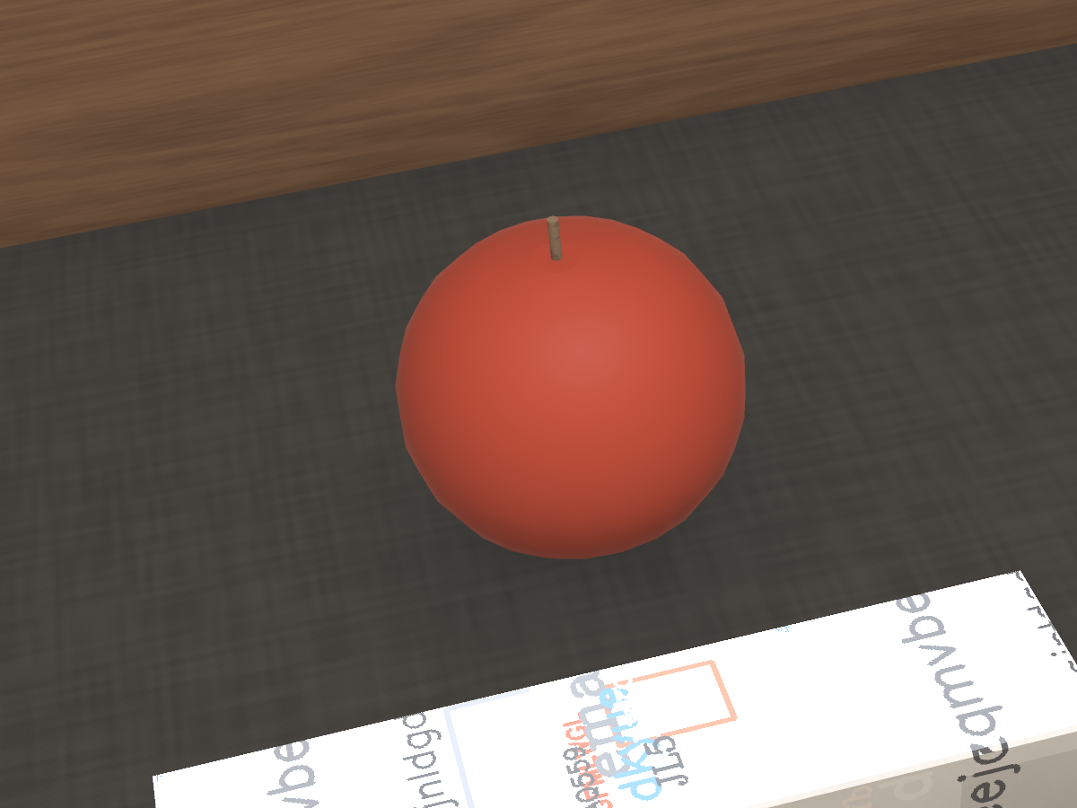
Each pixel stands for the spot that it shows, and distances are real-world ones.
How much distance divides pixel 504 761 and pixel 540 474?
7.4 cm

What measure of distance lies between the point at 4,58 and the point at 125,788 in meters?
0.233

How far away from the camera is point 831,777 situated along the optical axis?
379mm

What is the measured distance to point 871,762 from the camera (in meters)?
0.381

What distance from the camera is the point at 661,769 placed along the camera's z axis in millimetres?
385

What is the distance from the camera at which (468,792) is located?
0.385 m

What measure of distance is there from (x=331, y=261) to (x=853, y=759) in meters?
0.259

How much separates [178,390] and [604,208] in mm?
135

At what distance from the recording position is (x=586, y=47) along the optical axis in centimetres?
61.3

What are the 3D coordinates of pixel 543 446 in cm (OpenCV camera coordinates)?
(0.1, 0.9, 43.7)

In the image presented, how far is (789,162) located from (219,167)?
170 millimetres

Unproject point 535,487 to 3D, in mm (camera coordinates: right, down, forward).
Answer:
(-1, 18, 442)

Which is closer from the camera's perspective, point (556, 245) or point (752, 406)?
point (556, 245)

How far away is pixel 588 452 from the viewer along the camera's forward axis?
437 millimetres

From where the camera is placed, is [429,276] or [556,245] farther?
[429,276]

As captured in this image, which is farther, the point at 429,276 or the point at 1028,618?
the point at 429,276

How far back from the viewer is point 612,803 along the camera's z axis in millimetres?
380

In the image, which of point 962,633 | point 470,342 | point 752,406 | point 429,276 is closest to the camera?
point 962,633

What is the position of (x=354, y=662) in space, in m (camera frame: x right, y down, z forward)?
(-0.042, 0.059, 0.466)

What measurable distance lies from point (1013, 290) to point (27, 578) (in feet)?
0.872

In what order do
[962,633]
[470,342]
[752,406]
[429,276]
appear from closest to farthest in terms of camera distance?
[962,633] → [470,342] → [752,406] → [429,276]

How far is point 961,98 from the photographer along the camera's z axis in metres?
0.621

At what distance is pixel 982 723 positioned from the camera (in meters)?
0.386
